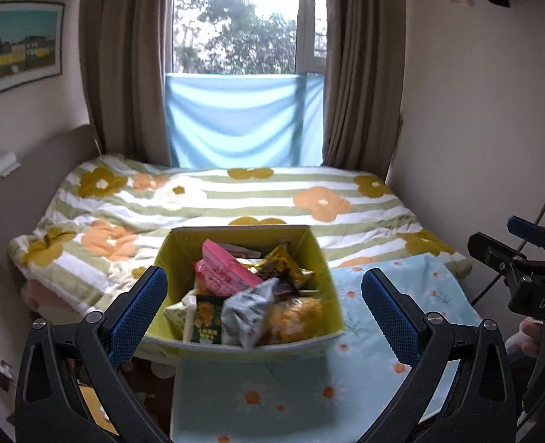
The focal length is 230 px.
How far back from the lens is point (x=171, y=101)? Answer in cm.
129.8
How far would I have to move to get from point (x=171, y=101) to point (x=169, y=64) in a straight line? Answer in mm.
291
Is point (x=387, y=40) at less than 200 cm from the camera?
yes
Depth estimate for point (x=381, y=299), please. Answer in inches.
3.8
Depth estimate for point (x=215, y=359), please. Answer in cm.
34.0
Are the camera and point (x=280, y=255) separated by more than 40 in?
no
